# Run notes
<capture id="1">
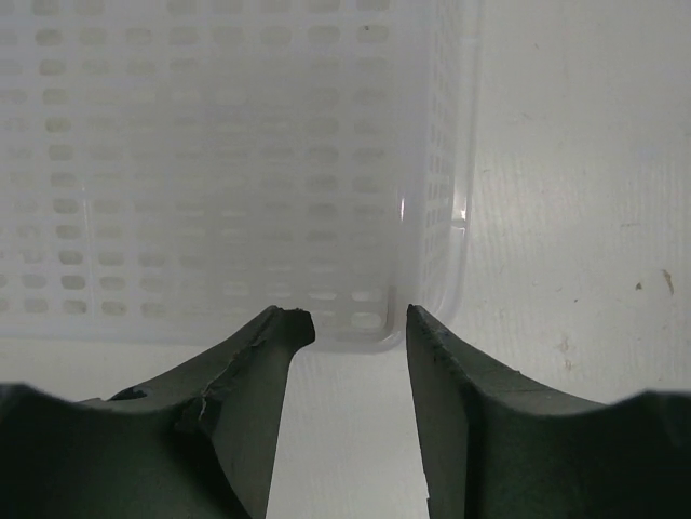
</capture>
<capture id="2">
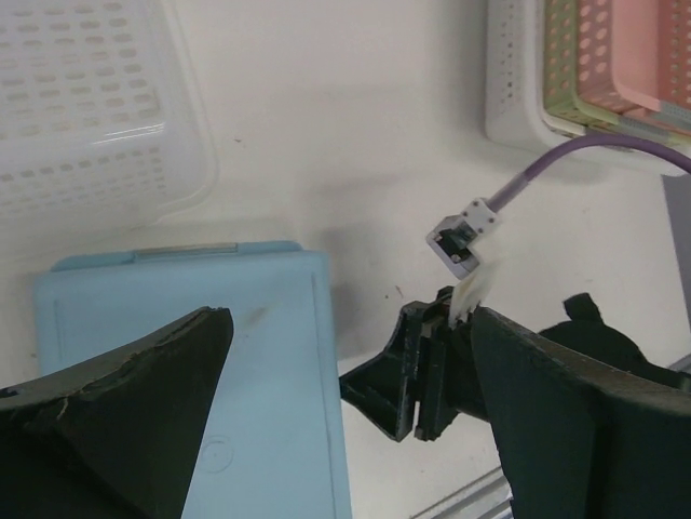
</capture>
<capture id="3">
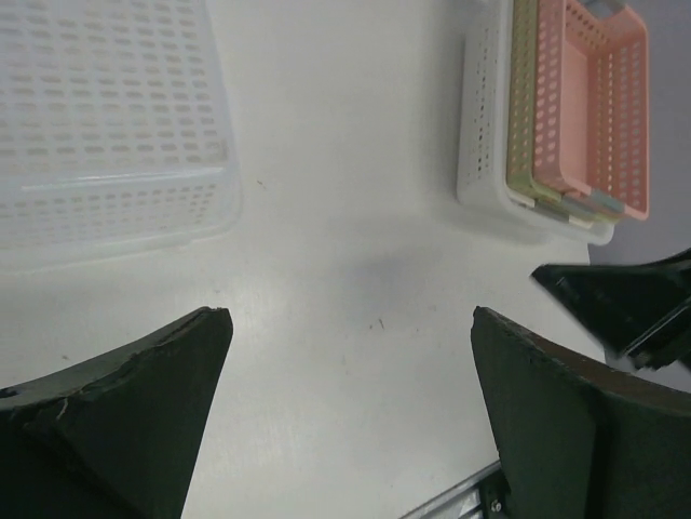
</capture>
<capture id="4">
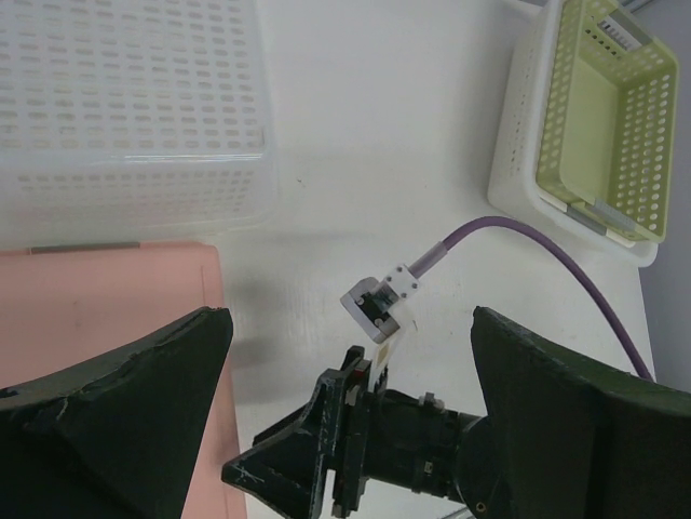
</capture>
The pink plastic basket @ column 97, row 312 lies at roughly 29.0 cm from the camera.
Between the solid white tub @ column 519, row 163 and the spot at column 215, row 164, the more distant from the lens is the solid white tub @ column 519, row 163.
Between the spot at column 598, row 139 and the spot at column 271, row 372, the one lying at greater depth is the spot at column 598, row 139.
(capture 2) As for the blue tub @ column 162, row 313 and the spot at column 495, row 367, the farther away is the blue tub @ column 162, row 313.
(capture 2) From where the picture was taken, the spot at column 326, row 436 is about 31.7 cm away.
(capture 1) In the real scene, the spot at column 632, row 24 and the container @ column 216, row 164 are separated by 23.2 cm, point to point.
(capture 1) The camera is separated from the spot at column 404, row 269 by 24.2 cm.
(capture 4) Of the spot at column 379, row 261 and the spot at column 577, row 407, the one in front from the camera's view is the spot at column 577, row 407.
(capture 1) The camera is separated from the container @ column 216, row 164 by 23.7 cm.
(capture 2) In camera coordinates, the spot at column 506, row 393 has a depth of 11.4 cm.
